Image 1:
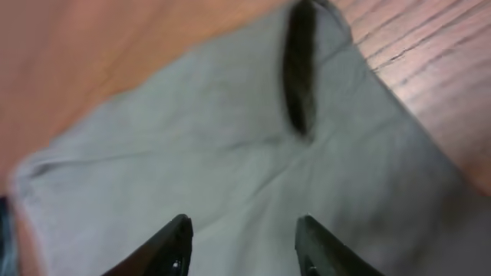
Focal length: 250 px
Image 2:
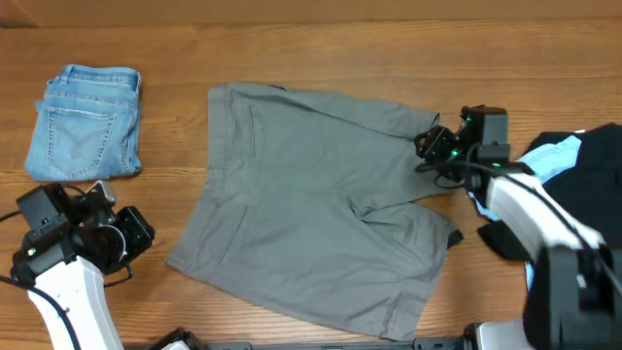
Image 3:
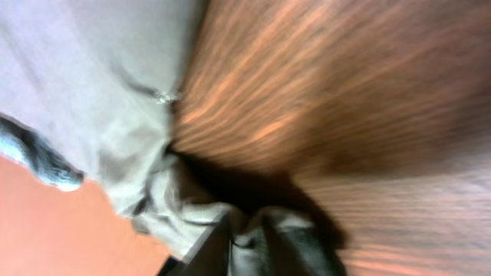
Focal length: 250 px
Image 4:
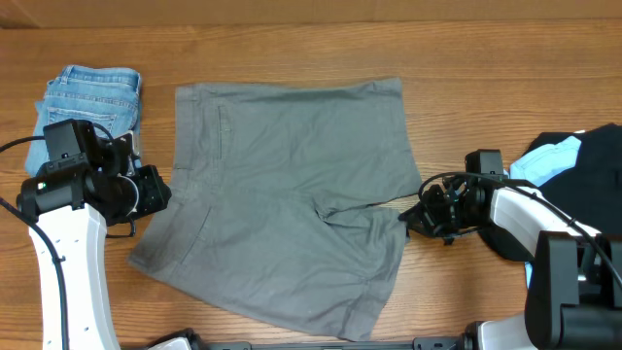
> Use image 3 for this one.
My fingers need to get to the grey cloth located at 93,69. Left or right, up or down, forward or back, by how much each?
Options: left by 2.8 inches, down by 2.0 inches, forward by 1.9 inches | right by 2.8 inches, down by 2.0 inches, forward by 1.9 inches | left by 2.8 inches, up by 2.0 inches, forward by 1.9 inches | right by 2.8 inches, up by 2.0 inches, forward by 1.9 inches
left by 2.8 inches, up by 2.0 inches, forward by 1.9 inches
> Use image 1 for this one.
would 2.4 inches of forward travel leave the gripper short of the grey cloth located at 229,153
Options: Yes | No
Yes
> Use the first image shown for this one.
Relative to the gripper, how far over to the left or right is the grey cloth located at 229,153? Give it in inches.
Left by 0.4 inches.
